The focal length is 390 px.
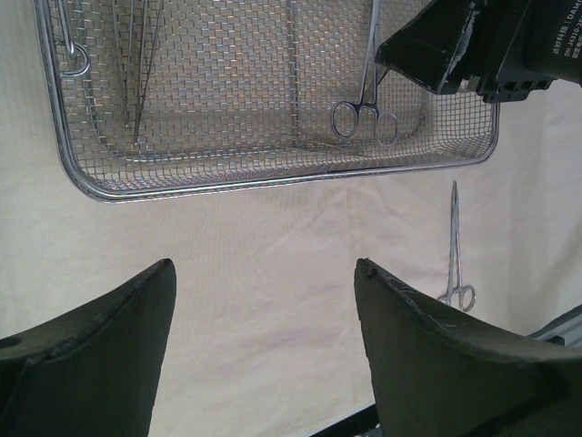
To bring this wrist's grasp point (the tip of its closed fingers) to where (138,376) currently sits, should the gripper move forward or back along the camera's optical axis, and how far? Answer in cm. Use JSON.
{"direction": "back", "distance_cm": 4.5}

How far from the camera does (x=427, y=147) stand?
15.72 inches

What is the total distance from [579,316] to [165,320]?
0.724 m

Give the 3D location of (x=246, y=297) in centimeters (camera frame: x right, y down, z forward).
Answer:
(-3.7, 6.6, 32.4)

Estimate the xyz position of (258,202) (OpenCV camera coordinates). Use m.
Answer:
(-0.027, -0.013, 0.318)

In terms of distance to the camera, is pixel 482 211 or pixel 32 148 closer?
pixel 32 148

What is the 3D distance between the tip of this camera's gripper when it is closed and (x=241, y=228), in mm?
167

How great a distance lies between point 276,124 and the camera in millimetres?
316

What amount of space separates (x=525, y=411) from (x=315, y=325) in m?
0.317

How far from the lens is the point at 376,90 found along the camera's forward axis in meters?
0.364

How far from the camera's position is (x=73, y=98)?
23.7cm

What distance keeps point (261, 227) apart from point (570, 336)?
589 mm

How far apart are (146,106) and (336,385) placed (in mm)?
310

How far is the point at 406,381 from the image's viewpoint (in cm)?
9.4

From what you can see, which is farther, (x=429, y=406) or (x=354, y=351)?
(x=354, y=351)

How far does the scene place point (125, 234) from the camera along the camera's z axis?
0.267 metres

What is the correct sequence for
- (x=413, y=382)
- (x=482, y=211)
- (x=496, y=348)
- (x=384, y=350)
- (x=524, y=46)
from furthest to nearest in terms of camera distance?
(x=482, y=211) > (x=524, y=46) > (x=384, y=350) > (x=413, y=382) > (x=496, y=348)

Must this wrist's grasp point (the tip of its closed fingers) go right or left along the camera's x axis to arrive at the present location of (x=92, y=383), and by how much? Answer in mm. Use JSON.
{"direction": "left", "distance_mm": 30}

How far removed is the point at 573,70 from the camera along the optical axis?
0.699ft

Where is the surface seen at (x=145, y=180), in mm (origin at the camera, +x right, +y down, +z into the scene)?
(-101, -26, 265)

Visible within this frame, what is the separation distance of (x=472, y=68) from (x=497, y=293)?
1.175 feet

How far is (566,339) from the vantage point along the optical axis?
630 millimetres

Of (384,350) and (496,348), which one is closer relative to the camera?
(496,348)

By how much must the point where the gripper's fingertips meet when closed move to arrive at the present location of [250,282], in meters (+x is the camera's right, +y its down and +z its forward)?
(-0.024, 0.035, 0.175)

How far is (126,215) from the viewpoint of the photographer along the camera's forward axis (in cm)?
26.6

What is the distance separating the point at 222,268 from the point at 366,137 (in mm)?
178

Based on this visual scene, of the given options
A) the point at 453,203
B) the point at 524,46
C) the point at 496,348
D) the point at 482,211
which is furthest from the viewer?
the point at 482,211
